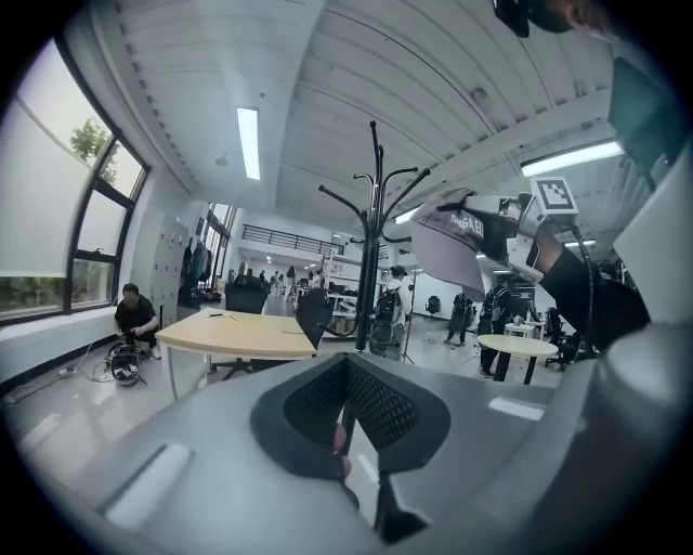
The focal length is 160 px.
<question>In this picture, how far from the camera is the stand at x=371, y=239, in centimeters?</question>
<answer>I'd estimate 49.5cm.</answer>
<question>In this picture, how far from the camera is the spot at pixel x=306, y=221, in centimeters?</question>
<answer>I'd estimate 353.9cm.</answer>
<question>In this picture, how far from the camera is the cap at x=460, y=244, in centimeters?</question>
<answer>I'd estimate 21.1cm.</answer>
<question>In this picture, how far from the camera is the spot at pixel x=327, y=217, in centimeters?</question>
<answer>I'd estimate 369.0cm.</answer>
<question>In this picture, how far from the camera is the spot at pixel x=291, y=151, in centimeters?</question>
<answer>I'd estimate 178.6cm.</answer>
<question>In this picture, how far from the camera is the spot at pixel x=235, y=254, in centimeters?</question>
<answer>I'd estimate 447.7cm.</answer>
